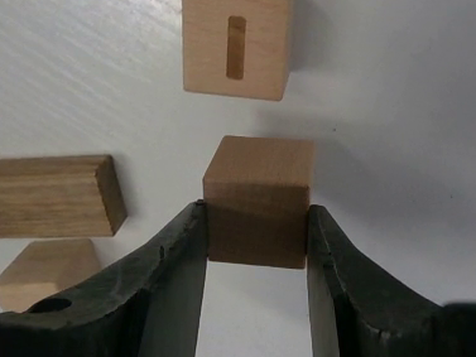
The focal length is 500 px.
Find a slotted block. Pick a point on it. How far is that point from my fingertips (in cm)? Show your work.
Where the fingertips would meet: pixel (257, 216), depth: about 14.9 cm
Slotted block: pixel (239, 53), depth: about 14.1 cm
Forward = object depth - fingertip depth = 14.1 - 14.9 = -0.8 cm
Right of the fingertips: about -0.5 cm
Down from the fingertips: about -4.7 cm
Straight-line distance = sqrt(forward^2 + right^2 + down^2) = sqrt((-0.8)^2 + (-0.5)^2 + (-4.7)^2) = 4.8 cm
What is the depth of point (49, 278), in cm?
19.3
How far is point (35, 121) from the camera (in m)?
0.192
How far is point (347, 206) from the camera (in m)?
0.193
